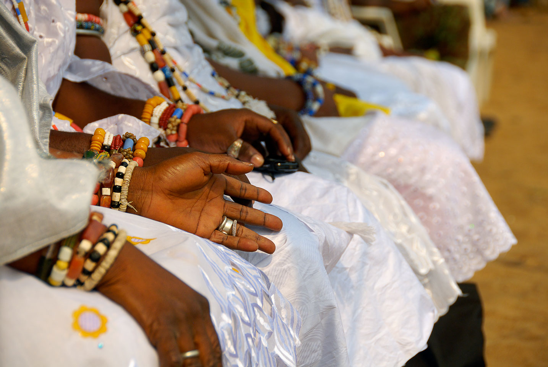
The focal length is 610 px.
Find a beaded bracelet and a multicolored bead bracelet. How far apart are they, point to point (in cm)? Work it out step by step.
Beaded bracelet: at (84, 247), depth: about 62.6 cm
Multicolored bead bracelet: at (84, 255), depth: about 62.7 cm
Difference across the image: about 0.9 cm
Depth difference = 62.7 - 62.6 = 0.1 cm
Total distance = sqrt(difference across the image^2 + depth difference^2) = sqrt(0.9^2 + 0.1^2) = 0.9 cm
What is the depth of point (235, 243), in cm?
76.0
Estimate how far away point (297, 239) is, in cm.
79.6
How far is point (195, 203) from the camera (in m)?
0.769
